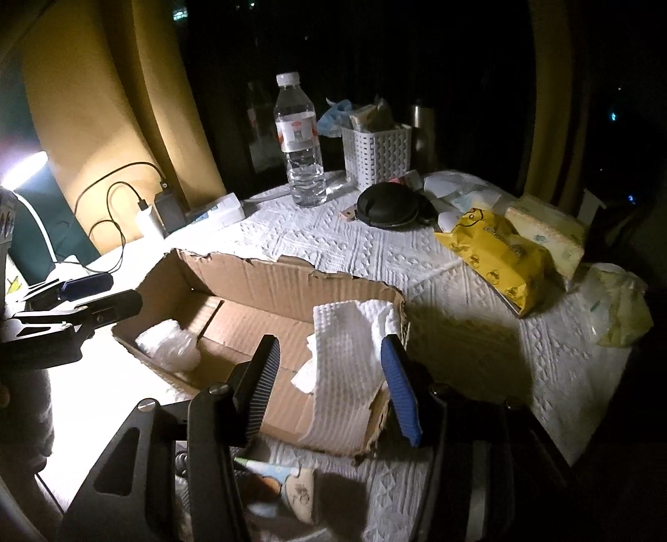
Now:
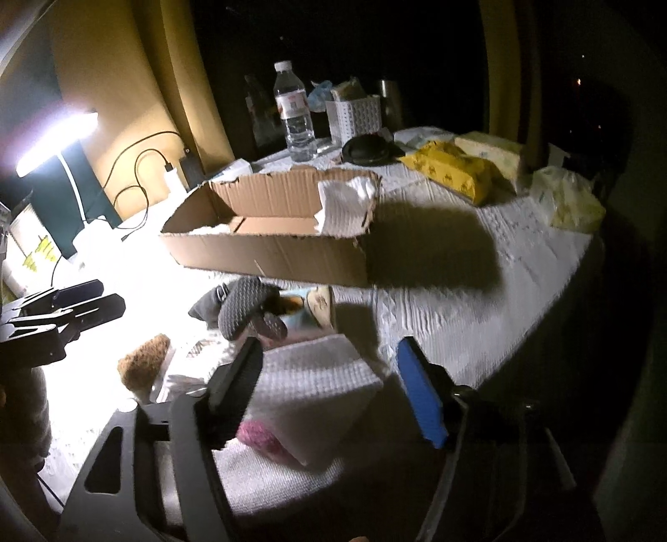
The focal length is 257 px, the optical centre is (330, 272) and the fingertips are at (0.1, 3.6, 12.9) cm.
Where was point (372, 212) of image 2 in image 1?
[387, 403]
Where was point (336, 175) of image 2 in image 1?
[344, 285]
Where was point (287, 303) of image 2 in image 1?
[260, 486]
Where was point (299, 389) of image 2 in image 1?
out of view
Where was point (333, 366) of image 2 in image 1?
out of view
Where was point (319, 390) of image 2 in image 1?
out of view
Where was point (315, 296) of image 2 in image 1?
[295, 485]
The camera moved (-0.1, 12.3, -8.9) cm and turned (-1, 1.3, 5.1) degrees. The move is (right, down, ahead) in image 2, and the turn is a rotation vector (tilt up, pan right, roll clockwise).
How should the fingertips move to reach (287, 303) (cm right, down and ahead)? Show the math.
In image 1: (260, 486)
Lens distortion: too large to triangulate
Depth: about 21.7 cm
Right of the camera = (x - centre x) * depth / focal length = (287 - 330) * 21.7 / 257 = -3.6 cm
Down from the camera = (y - centre y) * depth / focal length = (303 - 272) * 21.7 / 257 = 2.6 cm
Offset = (right, down, depth) - fingertips = (-3.6, 2.6, 21.7) - (0.1, 3.6, 12.9) = (-3.7, -1.0, 8.8) cm
If I closed now, would that point be between the fingertips? no
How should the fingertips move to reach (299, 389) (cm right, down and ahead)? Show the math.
In image 1: out of view, so can't triangulate
Depth: about 14.2 cm
Right of the camera: about -1.8 cm
Down from the camera: about 7.0 cm
Offset = (right, down, depth) - fingertips = (-1.8, 7.0, 14.2) - (0.1, 3.6, 12.9) = (-1.9, 3.4, 1.3) cm
If I closed now, would that point be between the fingertips? no
